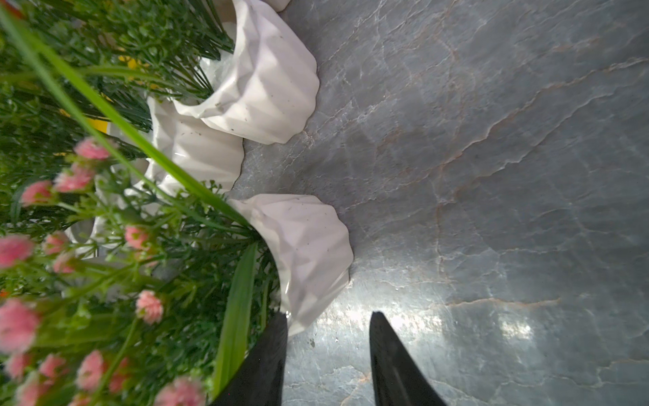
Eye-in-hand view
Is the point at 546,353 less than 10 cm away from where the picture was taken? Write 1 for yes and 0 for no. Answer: 0
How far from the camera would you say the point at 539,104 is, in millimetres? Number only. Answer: 131
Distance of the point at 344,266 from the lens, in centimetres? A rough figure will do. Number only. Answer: 17
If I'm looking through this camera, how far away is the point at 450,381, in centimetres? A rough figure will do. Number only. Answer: 15
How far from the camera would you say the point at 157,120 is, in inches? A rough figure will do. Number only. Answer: 7
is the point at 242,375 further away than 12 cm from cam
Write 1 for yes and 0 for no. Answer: 0
